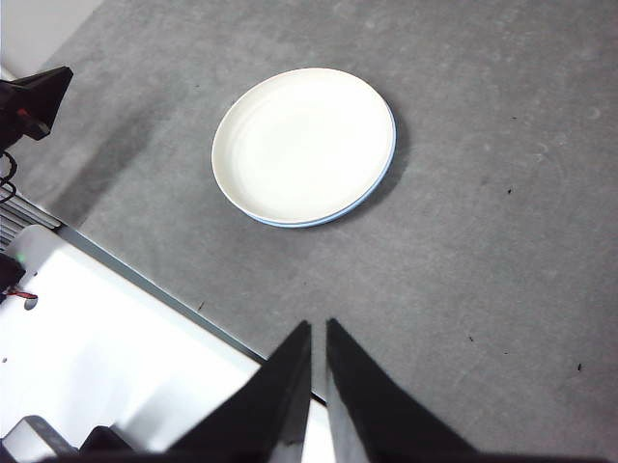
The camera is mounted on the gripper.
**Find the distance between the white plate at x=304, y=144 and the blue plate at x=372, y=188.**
11.1 centimetres.

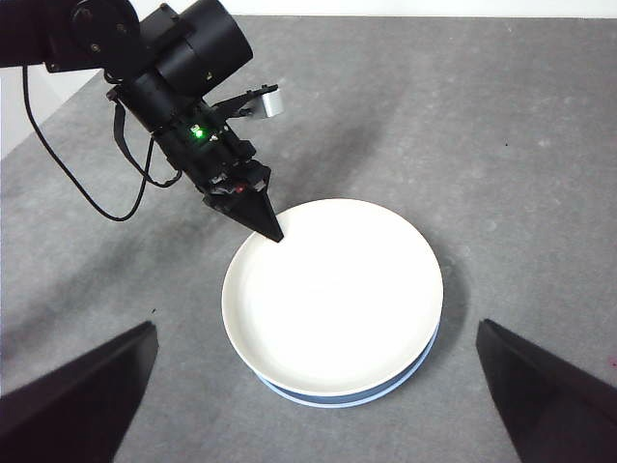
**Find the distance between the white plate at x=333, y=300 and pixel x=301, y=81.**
41.7 centimetres.

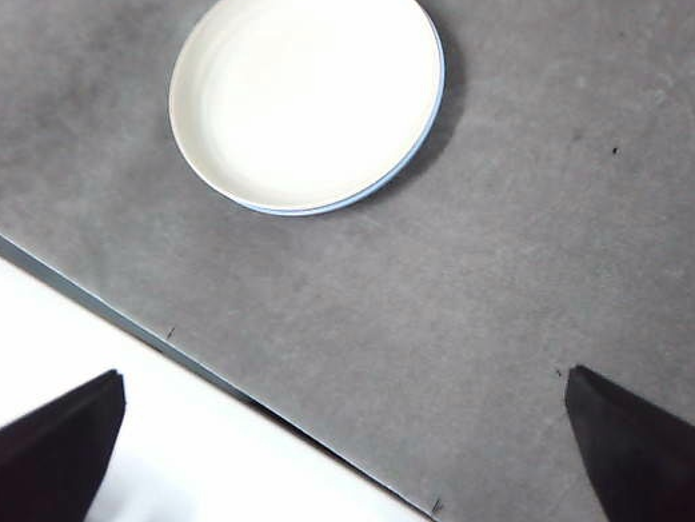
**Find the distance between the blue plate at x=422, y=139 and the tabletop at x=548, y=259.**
11.3 centimetres.

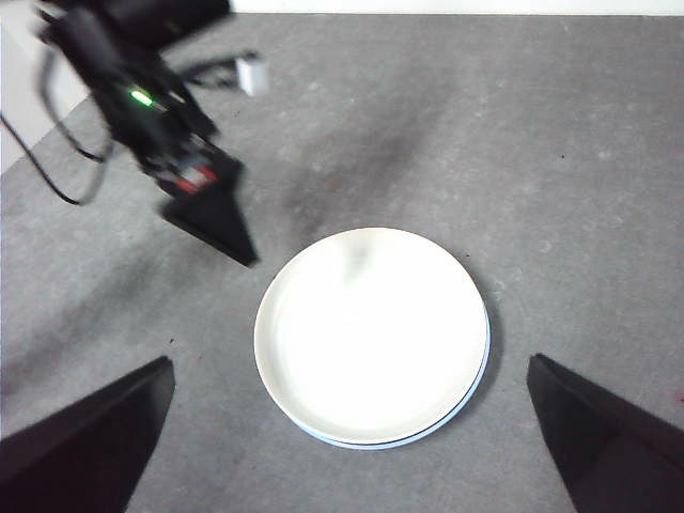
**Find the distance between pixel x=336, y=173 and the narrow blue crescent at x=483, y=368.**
30.5 centimetres.

